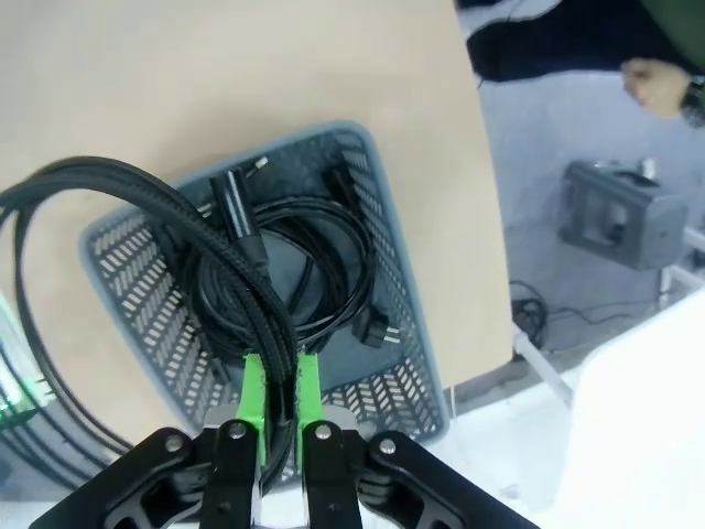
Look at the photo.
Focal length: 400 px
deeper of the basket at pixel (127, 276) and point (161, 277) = point (161, 277)
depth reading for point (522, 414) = 1.499 m
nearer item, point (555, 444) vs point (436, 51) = point (436, 51)
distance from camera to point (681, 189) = 1.408 m
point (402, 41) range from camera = 0.335 m
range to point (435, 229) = 0.414 m
